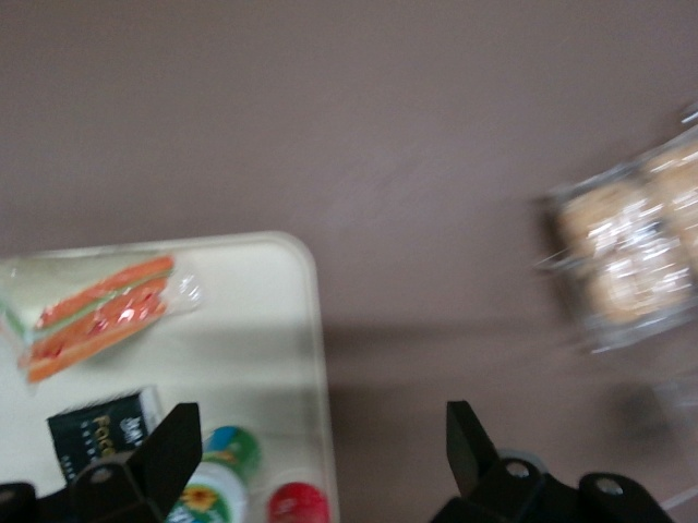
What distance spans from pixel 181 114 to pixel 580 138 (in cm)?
33.0

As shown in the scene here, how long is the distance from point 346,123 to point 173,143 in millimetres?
141

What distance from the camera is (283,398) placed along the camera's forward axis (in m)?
0.344

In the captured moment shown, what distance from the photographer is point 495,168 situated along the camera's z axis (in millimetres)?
346

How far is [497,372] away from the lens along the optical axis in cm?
35.0

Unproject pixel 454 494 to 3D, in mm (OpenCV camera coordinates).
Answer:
(85, 196, 351)

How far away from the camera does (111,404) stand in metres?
0.316

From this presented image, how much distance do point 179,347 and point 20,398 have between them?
13.5 cm

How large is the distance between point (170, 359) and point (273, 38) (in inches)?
10.81

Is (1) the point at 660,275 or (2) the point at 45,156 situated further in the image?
(2) the point at 45,156

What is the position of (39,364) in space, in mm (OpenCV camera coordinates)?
(-183, 60, 242)

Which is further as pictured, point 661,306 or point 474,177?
point 474,177

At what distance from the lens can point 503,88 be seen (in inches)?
13.61

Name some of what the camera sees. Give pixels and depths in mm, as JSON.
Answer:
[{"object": "tray", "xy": [251, 327], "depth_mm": 342}, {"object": "red lid", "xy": [298, 503], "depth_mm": 321}, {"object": "gum", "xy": [213, 486], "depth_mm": 264}]

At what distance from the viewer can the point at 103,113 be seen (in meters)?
0.337

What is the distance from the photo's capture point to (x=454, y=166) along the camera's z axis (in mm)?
346

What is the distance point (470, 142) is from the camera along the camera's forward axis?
0.346 meters
